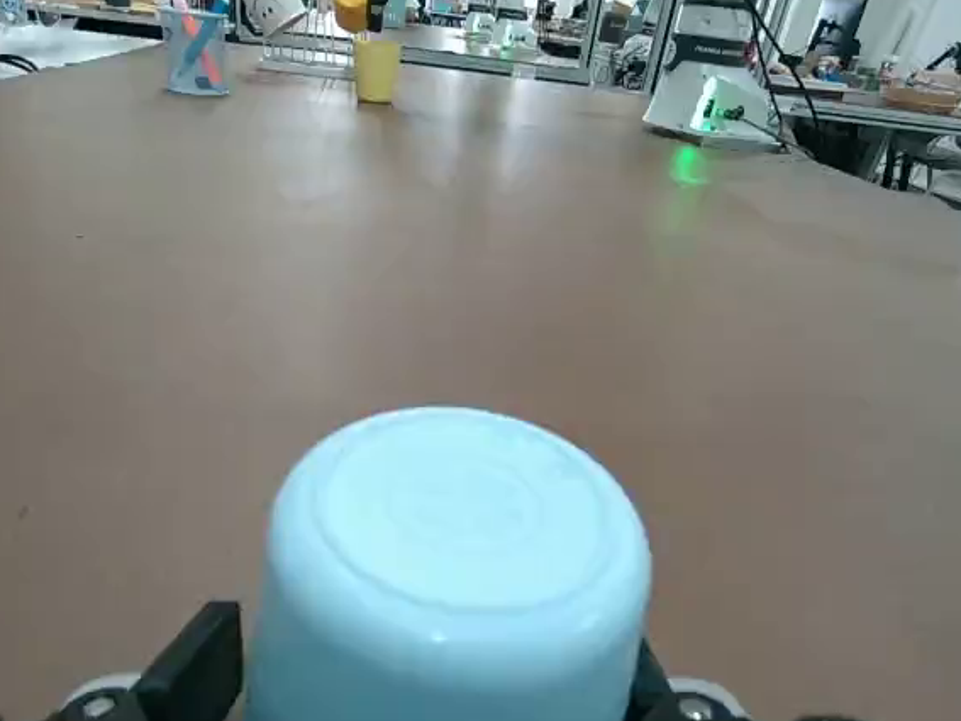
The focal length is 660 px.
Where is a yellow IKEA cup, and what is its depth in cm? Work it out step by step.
Location: (375, 55)
Opposite edges: (356, 71), (399, 71)
Apparent size = 399 − 356 = 43 px
Real size ≈ 6.7 cm
Depth = focal length × real size ÷ apparent size = 660 × 6.7 ÷ 43 = 102.8 cm
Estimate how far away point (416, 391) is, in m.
0.281
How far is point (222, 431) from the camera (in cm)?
23.9
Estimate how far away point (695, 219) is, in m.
0.601
